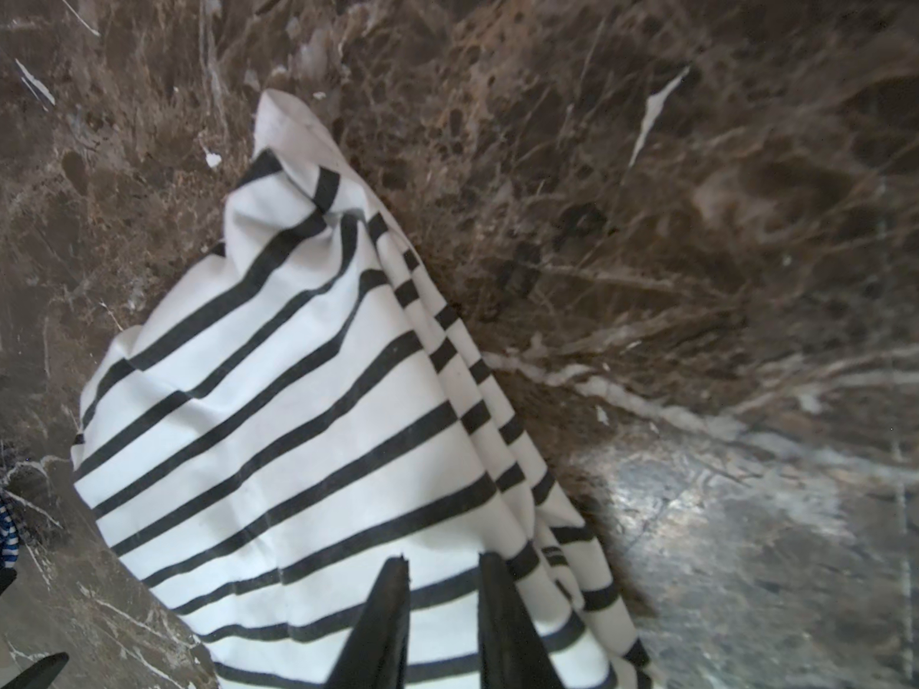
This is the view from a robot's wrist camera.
1. What does the arm have to do, in the gripper's frame, to bring its fingertips to the cloth located at column 304, row 438?
left: 1.9 inches, up: 0.1 inches, forward: 1.7 inches
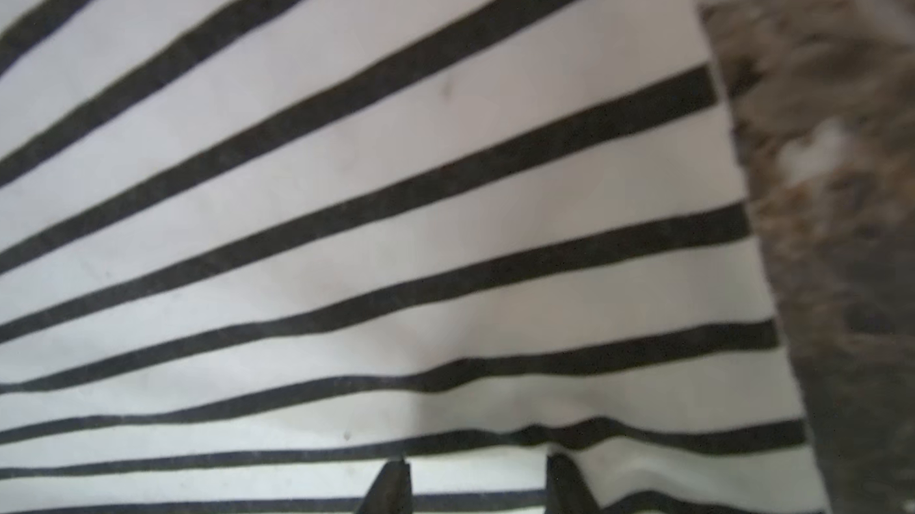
2. What does the arm have to do, in the gripper's frame, to bring its fingertips to the cloth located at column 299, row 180?
left: 1.4 inches, up: 2.3 inches, forward: 0.6 inches
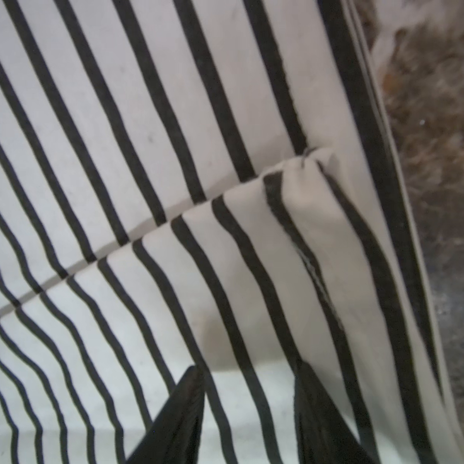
3. What does the arm have to do, in the gripper's frame, to bring its fingertips to the cloth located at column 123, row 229?
left: 1.9 inches, up: 1.7 inches, forward: 1.0 inches
